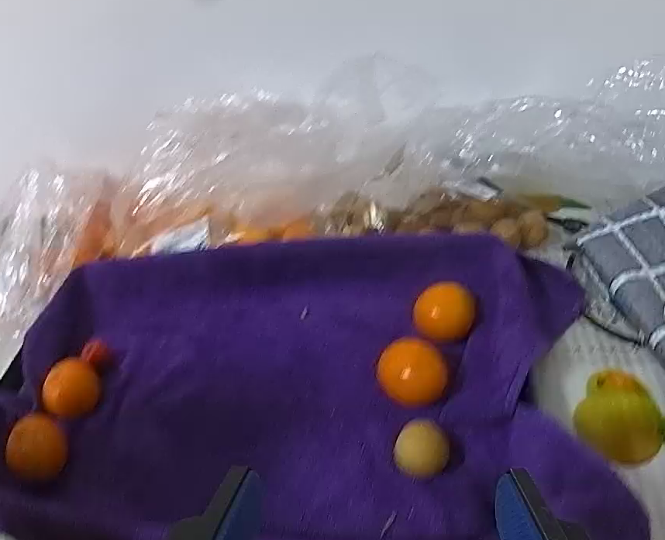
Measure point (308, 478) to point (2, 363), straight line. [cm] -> approx. 30.7 cm
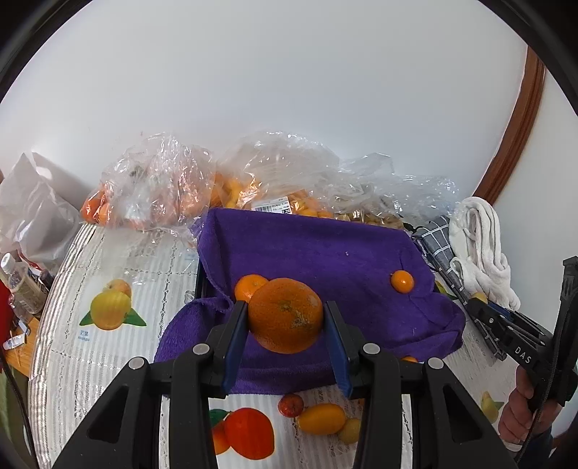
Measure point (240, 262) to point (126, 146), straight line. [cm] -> approx. 30.4 cm
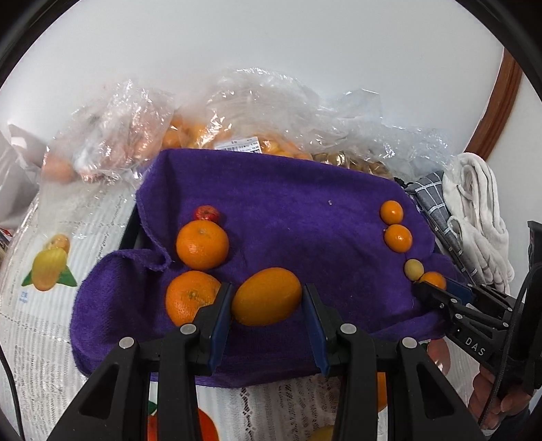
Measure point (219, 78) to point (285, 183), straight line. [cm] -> approx. 17.6 cm
